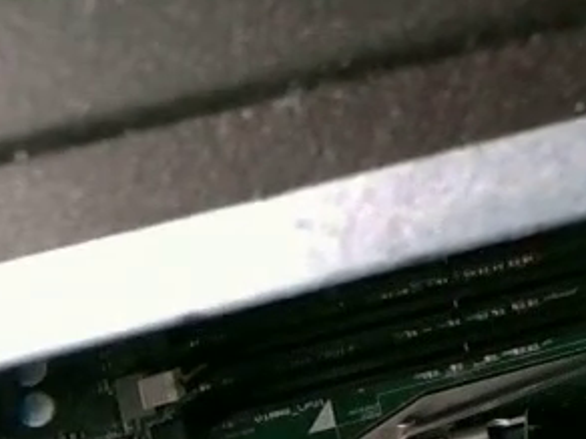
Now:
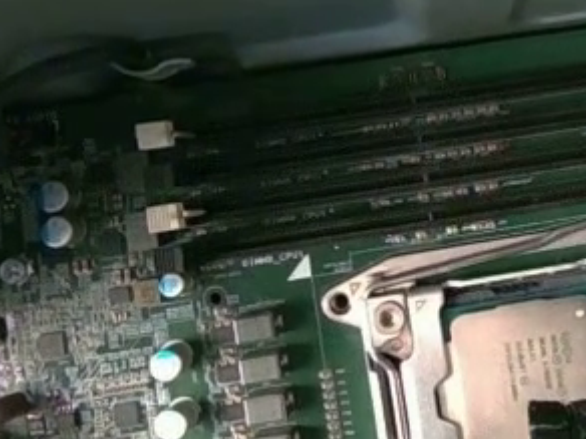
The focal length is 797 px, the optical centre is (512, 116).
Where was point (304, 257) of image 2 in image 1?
[325, 405]
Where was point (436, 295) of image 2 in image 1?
[481, 437]
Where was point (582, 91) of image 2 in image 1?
out of view
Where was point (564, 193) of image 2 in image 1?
out of view
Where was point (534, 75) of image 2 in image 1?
hidden
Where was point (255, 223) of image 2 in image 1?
[266, 372]
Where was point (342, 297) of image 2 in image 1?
out of view
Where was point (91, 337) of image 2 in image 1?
out of view
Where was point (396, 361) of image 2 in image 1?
out of view
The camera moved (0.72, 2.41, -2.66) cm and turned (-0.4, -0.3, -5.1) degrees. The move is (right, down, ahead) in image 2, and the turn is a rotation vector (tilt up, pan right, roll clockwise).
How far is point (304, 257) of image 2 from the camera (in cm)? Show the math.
Same point in image 1: (325, 405)
Lens distortion: small
With the camera's turn undone = (325, 405) rotated by (0.4, 0.3, 5.1) degrees = (305, 381)
Shift in y = 381 - 257 = 124 px
Pixels from centre = 381 - 116 = 265 px
Depth = (focal length * move down - pixels from centre * move ahead) / shift = (797 * 2.41 - 265 * (-2.66)) / 124 = (1920.77 - (-704.9)) / 124 = 2625.67 / 124 = 21.2 cm
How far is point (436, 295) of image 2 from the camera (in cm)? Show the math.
Same point in image 1: (481, 437)
Lens distortion: small
With the camera's turn undone = (481, 437) rotated by (0.4, 0.3, 5.1) degrees = (457, 427)
Shift in y = 427 - 295 = 132 px
Pixels from centre = 427 - 116 = 311 px
Depth = (focal length * move down - pixels from centre * move ahead) / shift = (797 * 2.41 - 311 * (-2.66)) / 132 = (1920.77 - (-827.26)) / 132 = 2748.03 / 132 = 20.8 cm
